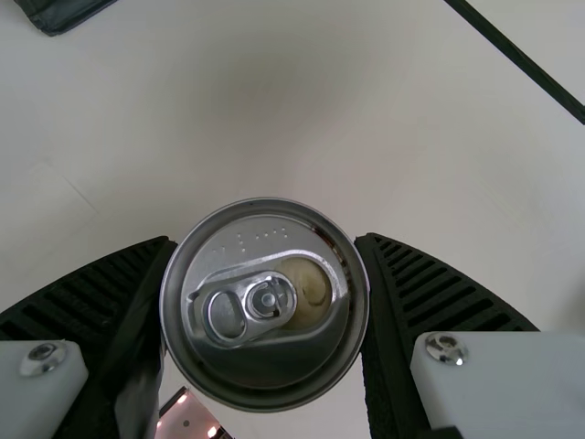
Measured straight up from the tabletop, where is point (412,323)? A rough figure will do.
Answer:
Approximately 7 inches
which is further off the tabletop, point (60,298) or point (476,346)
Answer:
Point (476,346)
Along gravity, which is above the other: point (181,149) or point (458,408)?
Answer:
Point (458,408)
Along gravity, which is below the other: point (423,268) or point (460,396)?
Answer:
Point (423,268)
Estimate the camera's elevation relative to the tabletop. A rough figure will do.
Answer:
Approximately 10 inches
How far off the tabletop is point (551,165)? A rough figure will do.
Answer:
Approximately 0 inches
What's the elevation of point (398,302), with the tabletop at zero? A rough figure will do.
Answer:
Approximately 7 inches
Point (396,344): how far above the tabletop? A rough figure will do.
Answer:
Approximately 7 inches
